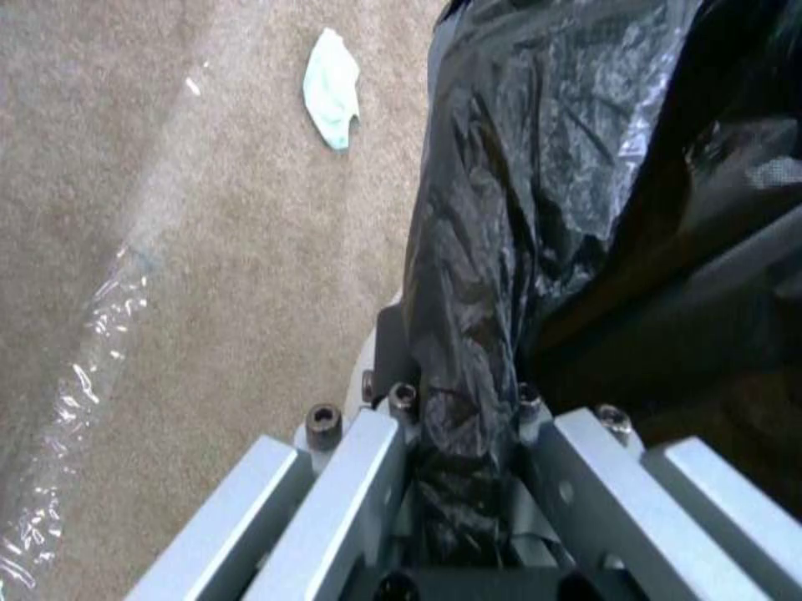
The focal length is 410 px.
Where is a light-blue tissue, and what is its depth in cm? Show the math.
Pixel: (333, 88)
Opposite edges: (302, 89), (356, 89)
Size in pixels = 356 - 302 = 54 px
Physical size: about 7.2 cm
Distance = focal length * physical size / size in pixels = 410 * 7.2 / 54 = 54.7 cm
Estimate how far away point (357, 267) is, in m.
0.485
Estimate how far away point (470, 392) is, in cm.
9.1
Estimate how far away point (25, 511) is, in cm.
28.5
